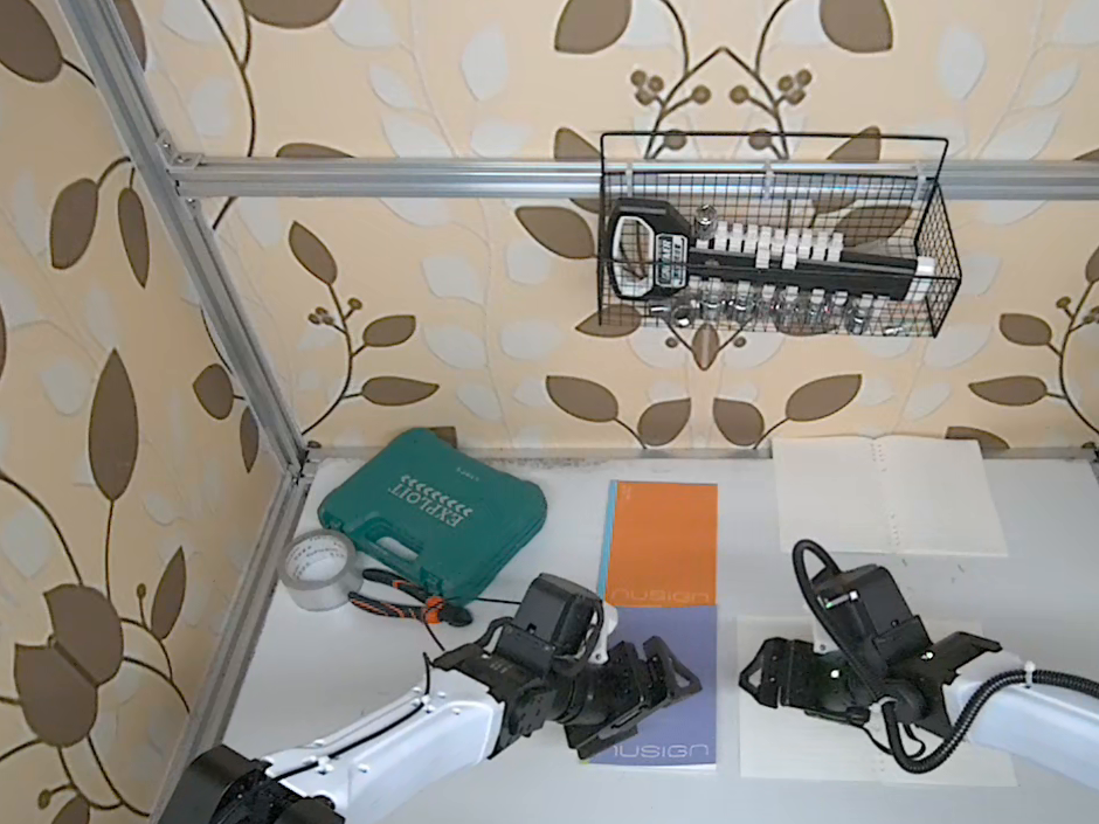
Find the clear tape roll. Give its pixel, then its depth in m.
(322, 568), 1.103 m
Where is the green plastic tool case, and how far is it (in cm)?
(419, 509), 110.6 cm
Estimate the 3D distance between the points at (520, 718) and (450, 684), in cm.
5.9
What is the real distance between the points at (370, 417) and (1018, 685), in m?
0.942
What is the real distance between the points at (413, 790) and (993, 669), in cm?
42.0
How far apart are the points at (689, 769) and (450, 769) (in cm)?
38.8
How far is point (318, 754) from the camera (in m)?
0.501
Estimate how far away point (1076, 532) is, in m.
1.137
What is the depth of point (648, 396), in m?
1.195
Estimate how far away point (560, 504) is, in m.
1.177
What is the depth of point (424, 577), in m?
1.045
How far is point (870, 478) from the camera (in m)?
1.202
